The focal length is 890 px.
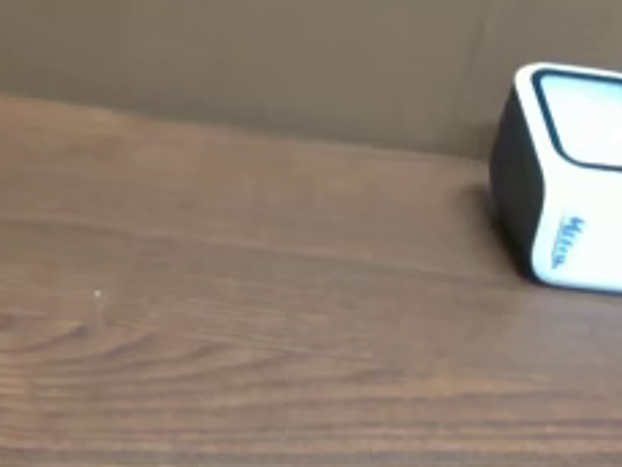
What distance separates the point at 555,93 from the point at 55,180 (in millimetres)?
293

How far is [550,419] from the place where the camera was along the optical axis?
1.317ft

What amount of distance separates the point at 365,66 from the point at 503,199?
5.42 inches

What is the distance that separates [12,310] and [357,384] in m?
0.16

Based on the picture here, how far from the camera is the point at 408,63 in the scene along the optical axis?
0.61 meters

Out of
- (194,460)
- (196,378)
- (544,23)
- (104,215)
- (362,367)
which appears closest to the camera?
(194,460)

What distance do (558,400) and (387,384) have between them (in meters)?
0.08

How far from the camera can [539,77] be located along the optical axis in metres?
0.54

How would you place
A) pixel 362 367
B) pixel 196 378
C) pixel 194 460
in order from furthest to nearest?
pixel 362 367
pixel 196 378
pixel 194 460

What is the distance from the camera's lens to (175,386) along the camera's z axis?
0.37 meters

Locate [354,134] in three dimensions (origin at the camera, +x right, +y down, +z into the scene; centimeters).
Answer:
(2.9, -7.0, 63.7)

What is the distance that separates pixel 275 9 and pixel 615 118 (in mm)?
223

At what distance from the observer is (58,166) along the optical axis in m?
0.52

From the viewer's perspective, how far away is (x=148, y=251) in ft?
1.50

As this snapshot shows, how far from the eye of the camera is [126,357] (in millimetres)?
378

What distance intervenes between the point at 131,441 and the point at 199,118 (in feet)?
1.09

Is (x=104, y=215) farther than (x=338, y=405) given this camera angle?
Yes

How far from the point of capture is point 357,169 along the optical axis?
59.3 centimetres

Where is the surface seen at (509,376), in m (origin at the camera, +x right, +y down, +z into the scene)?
(0.090, 0.066, 0.424)

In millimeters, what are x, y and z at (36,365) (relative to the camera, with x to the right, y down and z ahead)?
(-117, 56, 363)

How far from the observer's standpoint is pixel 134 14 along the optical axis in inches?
23.19

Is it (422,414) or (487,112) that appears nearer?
(422,414)

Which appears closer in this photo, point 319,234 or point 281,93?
point 319,234
